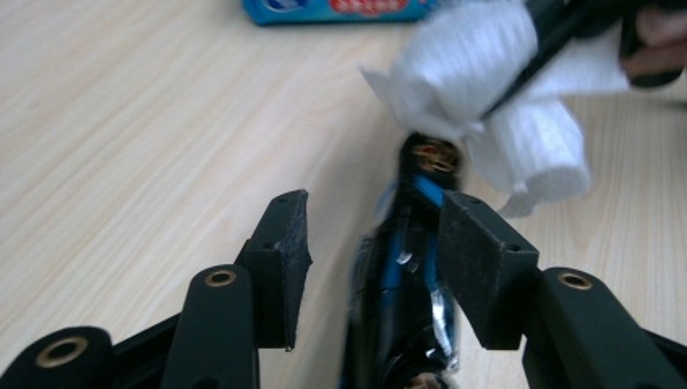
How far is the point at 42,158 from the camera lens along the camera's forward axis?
0.692 feet

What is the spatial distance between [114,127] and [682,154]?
37.6cm

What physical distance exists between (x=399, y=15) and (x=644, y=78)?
0.567 feet

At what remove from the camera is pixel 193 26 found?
0.279m

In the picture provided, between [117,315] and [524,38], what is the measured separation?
20.2cm

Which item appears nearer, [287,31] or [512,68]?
[512,68]

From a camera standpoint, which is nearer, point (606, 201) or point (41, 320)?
point (41, 320)

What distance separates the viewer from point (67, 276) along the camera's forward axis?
6.92 inches

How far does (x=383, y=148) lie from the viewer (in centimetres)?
22.5

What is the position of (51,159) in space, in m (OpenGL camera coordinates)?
(-0.176, 0.021, -0.210)

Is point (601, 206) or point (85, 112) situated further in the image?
point (85, 112)

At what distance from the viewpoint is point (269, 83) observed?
25.0cm

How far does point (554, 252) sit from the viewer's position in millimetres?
194

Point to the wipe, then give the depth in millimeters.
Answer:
(486, 98), 105 millimeters

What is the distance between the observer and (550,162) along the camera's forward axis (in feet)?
0.335

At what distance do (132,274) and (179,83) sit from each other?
13.8 cm

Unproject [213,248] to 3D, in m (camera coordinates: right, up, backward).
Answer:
(-0.068, -0.029, -0.186)

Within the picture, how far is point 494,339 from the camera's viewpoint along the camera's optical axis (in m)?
0.069
